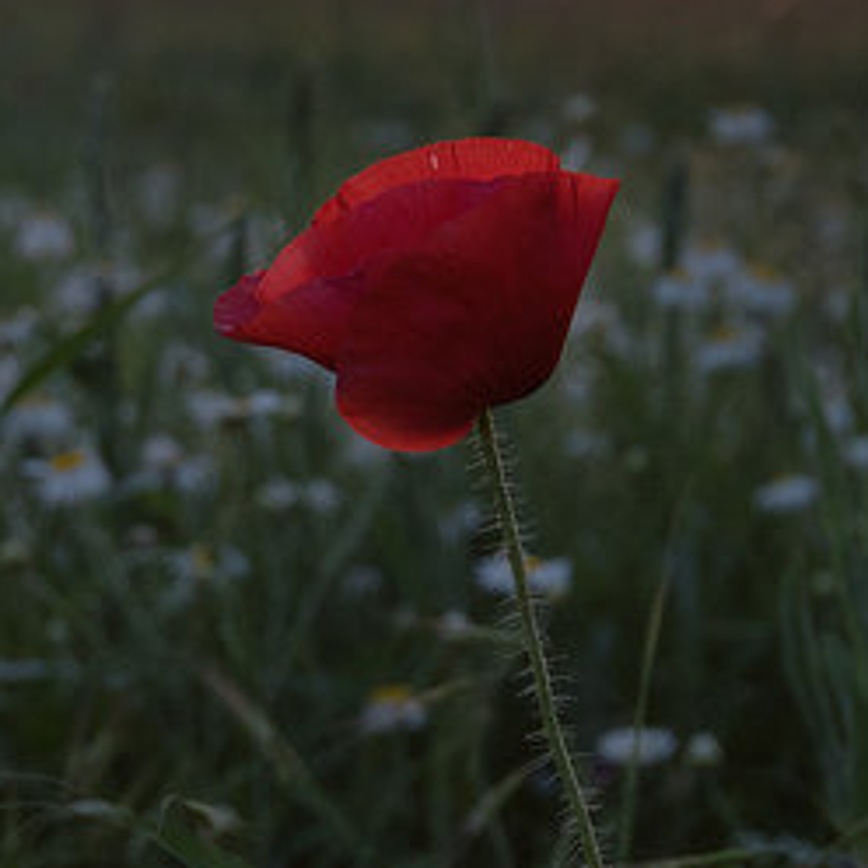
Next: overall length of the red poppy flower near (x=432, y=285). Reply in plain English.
The length of the red poppy flower near (x=432, y=285) is about 57 mm.
